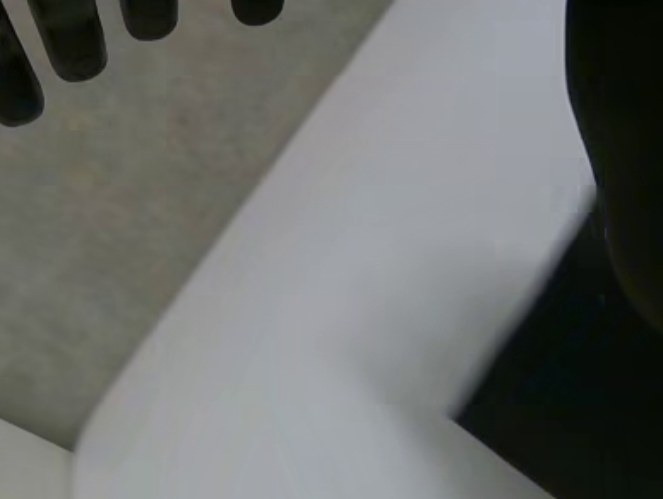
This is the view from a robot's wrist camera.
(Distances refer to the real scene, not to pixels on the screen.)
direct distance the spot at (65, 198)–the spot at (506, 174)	17.1 inches
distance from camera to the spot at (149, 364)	25.5 inches
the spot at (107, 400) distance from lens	27.1 inches
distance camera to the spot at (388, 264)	16.5 inches
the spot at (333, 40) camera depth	26.5 inches
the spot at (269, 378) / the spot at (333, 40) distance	14.5 inches
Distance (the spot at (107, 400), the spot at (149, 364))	3.4 inches
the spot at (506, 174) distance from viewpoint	14.7 inches
